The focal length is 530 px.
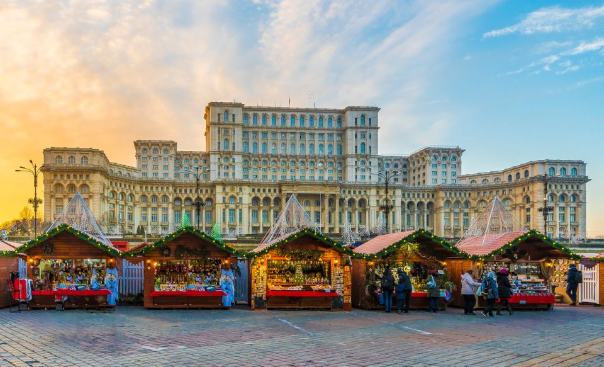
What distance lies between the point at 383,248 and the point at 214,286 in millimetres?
7182

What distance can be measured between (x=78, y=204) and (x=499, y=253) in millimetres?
21765

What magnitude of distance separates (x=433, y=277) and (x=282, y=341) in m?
10.5

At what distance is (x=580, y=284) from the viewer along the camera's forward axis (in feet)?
82.0

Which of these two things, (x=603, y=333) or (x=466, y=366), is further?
(x=603, y=333)

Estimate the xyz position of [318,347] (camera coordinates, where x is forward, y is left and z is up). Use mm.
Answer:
(12711, -387, -3965)

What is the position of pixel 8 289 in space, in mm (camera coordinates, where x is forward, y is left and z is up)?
(20953, 11681, -4232)

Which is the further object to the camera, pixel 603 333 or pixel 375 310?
pixel 375 310

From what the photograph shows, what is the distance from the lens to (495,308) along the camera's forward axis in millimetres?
22250

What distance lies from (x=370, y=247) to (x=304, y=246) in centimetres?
431

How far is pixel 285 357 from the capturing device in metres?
11.5

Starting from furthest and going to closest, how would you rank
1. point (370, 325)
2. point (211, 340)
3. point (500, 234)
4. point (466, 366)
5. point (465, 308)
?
1. point (500, 234)
2. point (465, 308)
3. point (370, 325)
4. point (211, 340)
5. point (466, 366)

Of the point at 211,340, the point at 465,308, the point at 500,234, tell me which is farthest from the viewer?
the point at 500,234

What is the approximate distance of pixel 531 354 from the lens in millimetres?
11984

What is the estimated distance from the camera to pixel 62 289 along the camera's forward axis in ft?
67.8

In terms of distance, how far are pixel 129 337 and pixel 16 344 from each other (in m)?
2.65

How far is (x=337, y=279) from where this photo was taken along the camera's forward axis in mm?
22031

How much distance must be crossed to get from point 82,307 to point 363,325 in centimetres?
1141

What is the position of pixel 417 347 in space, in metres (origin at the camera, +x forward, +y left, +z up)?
(12.76, -2.80, -3.98)

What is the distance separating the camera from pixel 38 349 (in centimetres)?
1219

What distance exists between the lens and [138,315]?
19.3m

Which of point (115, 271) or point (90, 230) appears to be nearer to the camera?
point (115, 271)

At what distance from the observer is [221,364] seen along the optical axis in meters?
10.8
